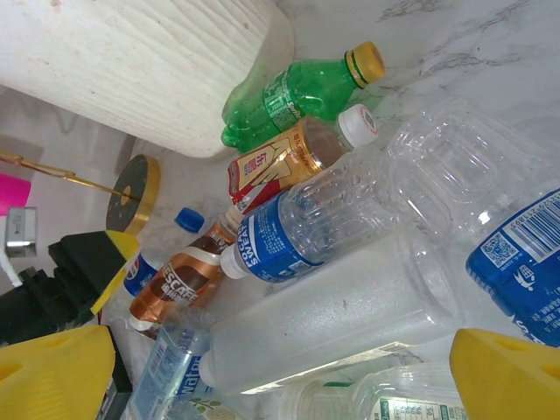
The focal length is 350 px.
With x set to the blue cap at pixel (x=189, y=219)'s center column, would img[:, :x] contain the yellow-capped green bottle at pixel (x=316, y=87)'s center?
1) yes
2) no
2
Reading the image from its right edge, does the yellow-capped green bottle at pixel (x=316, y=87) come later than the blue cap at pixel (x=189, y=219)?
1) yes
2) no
2
